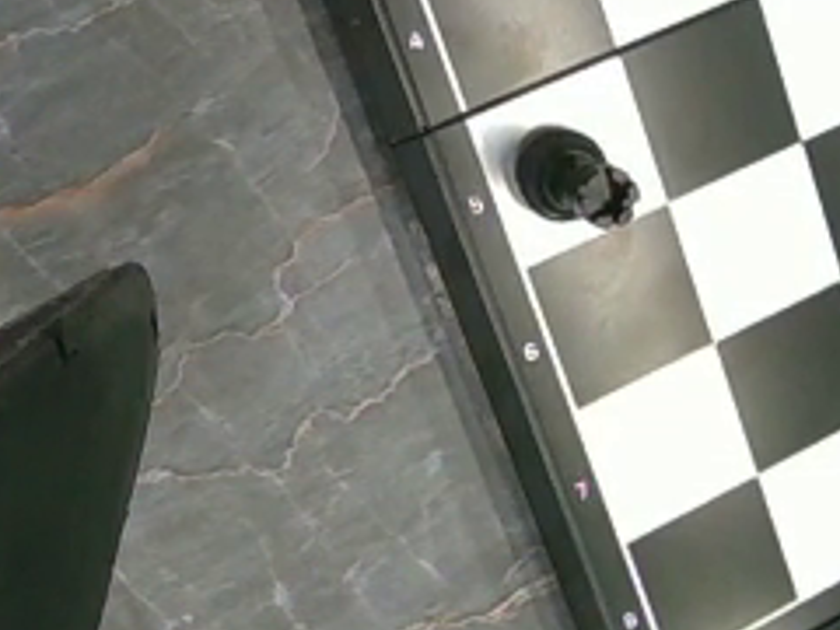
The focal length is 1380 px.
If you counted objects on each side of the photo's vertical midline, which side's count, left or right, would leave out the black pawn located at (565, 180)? left
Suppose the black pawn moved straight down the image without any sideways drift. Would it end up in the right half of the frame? yes
